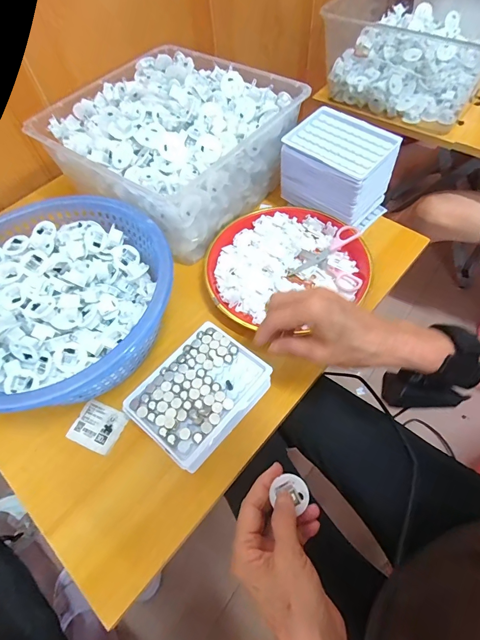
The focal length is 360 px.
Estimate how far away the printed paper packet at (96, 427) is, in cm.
41.0
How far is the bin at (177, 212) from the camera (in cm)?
54.9
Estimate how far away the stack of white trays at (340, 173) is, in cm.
51.8
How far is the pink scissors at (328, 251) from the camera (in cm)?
49.5
